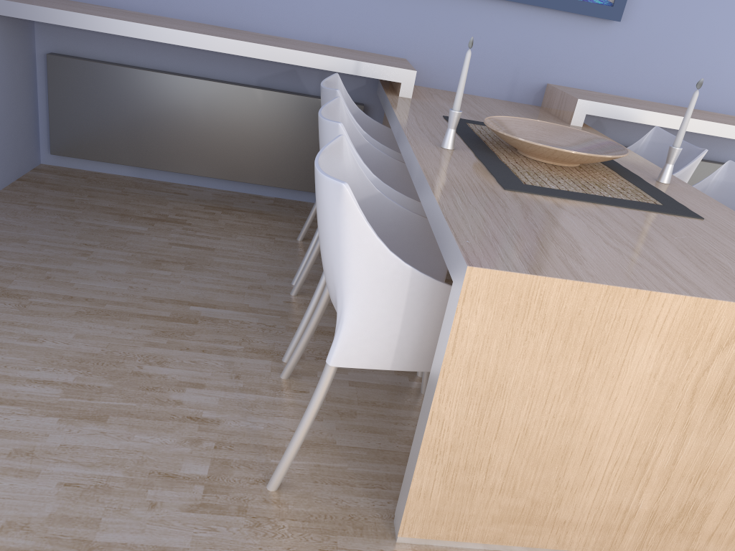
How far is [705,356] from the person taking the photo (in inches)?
51.5

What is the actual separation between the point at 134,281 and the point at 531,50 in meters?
2.27

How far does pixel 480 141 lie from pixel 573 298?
1147 millimetres

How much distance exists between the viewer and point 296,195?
3544 mm

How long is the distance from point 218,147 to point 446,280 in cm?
140

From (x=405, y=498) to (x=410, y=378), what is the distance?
70 centimetres

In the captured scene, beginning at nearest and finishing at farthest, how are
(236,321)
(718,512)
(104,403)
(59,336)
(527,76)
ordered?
(718,512) < (104,403) < (59,336) < (236,321) < (527,76)

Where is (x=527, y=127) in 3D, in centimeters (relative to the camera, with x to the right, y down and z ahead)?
(59, -55, 236)

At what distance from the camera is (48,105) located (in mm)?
3191

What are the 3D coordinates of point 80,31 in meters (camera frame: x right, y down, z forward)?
(-1.41, -1.20, 3.13)

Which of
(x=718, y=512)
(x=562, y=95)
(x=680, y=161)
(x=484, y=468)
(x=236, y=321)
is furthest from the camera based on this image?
(x=562, y=95)

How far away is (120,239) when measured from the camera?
2.71 metres

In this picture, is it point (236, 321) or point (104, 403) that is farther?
point (236, 321)

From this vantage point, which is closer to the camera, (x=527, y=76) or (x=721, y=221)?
(x=721, y=221)

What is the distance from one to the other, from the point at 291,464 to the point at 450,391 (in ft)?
1.87

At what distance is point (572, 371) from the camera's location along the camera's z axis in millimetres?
1306

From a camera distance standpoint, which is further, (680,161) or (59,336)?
(680,161)

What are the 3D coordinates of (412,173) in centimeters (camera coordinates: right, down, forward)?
(14, -31, 192)

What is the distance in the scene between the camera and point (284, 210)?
3.38 metres

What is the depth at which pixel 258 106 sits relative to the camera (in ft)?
10.7

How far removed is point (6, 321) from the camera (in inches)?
79.9

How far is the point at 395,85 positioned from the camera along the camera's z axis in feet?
10.1

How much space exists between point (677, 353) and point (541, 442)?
34cm
